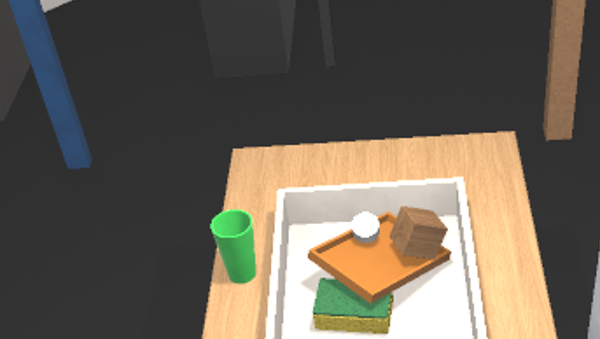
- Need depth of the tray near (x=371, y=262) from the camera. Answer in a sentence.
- That's 1.4 m.
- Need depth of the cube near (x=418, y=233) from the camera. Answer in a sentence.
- That's 1.4 m.
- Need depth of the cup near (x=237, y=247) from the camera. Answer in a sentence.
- That's 1.4 m.
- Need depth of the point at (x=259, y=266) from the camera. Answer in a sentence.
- That's 1.5 m.
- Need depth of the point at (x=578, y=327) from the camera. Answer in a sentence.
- That's 2.2 m.
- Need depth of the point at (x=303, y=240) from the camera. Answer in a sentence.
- That's 1.5 m.
